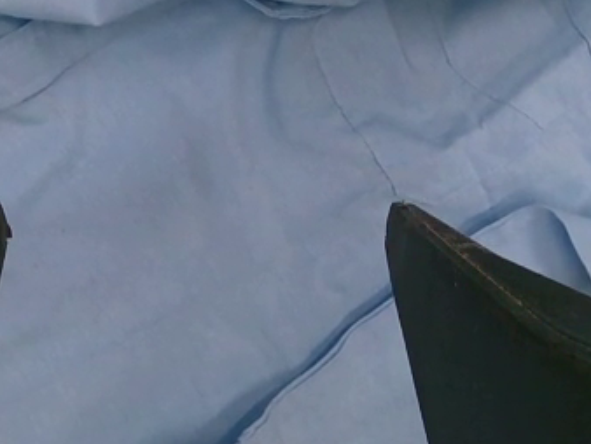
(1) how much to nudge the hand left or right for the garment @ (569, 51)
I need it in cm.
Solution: Right: 17.9 centimetres.
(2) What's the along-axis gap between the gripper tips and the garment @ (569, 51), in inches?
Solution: 6.6 inches.
